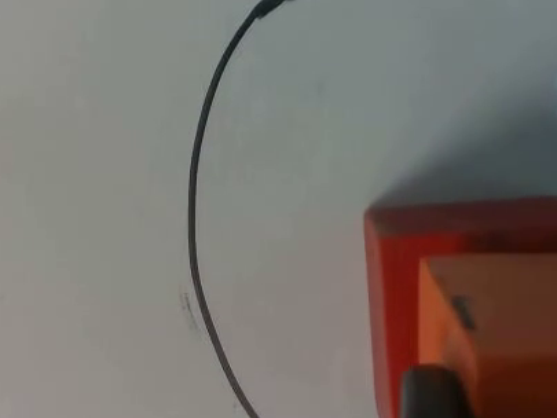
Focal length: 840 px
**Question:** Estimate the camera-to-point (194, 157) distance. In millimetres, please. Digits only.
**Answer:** 218

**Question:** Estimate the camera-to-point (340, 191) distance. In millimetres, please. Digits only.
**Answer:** 216

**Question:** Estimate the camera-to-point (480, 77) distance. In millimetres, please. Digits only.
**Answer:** 212

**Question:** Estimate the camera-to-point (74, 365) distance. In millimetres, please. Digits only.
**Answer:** 225

